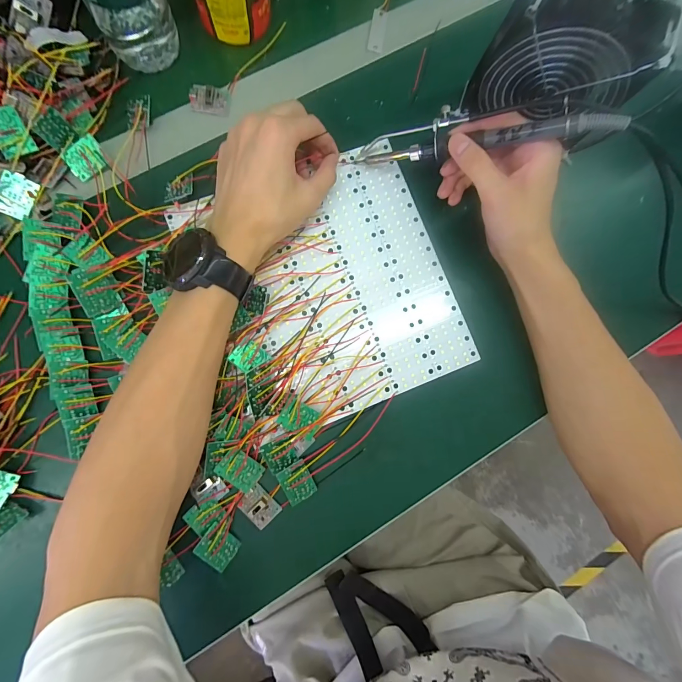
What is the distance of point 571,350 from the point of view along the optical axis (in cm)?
30.7

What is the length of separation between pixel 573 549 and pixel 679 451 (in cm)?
108.1

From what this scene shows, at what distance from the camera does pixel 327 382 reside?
0.322 meters

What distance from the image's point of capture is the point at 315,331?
32.6 centimetres

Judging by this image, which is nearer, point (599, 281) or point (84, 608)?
point (84, 608)

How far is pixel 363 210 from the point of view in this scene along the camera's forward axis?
34.3cm

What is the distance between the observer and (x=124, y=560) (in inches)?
8.85

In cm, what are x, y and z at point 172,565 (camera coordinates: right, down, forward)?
(-14.1, 18.8, 29.2)

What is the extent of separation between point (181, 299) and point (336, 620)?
0.408m

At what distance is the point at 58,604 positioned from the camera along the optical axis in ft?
0.700

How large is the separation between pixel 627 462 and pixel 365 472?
0.221m

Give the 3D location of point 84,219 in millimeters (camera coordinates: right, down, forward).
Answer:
(-223, -105, 303)

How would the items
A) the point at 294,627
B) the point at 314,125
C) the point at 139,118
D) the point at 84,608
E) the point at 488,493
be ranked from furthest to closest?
1. the point at 488,493
2. the point at 294,627
3. the point at 139,118
4. the point at 314,125
5. the point at 84,608

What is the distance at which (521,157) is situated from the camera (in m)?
0.292

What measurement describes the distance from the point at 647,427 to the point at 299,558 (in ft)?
1.039

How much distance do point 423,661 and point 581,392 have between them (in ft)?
0.942

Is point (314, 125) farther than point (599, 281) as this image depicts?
No

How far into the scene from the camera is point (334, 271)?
0.335 meters

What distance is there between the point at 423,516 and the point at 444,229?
360mm

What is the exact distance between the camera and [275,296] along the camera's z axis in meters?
0.324

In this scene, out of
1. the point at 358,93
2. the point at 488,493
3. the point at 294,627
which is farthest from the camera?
the point at 488,493

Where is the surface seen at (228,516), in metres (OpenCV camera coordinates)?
(-0.098, 0.152, 0.301)

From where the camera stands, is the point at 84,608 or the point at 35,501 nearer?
the point at 84,608
